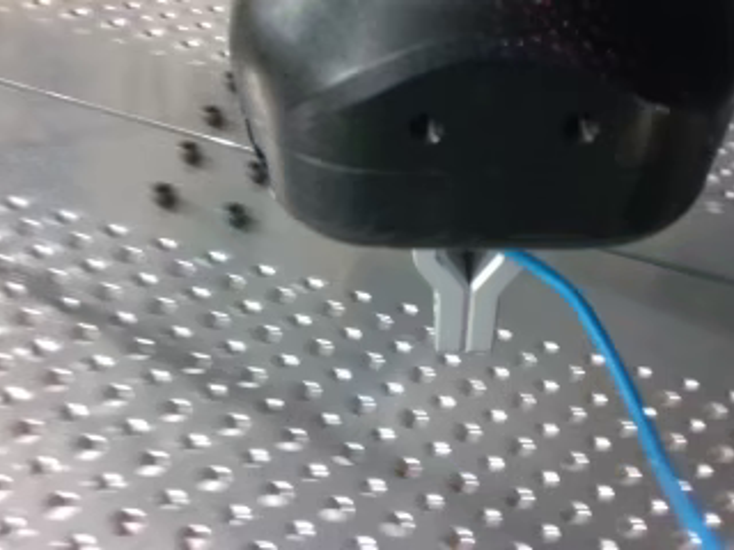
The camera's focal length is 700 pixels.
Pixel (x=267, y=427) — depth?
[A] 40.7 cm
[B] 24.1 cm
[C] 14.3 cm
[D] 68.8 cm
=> [B]
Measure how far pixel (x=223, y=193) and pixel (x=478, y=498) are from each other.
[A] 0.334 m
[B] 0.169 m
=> [B]
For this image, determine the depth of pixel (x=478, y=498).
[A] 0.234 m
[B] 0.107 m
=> [A]
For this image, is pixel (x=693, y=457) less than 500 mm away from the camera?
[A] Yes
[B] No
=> [A]
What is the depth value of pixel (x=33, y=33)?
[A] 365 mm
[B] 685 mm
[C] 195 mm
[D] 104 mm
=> [A]
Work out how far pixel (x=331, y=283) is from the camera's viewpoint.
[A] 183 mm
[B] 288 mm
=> [B]
